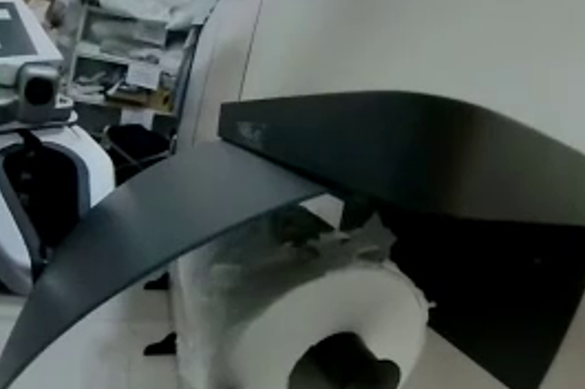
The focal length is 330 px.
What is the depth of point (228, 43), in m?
0.932
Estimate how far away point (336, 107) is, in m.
0.083
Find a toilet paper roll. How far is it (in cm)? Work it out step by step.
Pixel: (299, 317)
Endpoints: (192, 386), (408, 278)
Size in the image = sqrt((408 - 192)^2 + (386 - 278)^2) = 241 px
Real size: about 7.9 cm
Distance from the camera = focal length * real size / size in the image = 330 * 7.9 / 241 = 10.8 cm
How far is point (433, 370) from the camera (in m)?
0.170
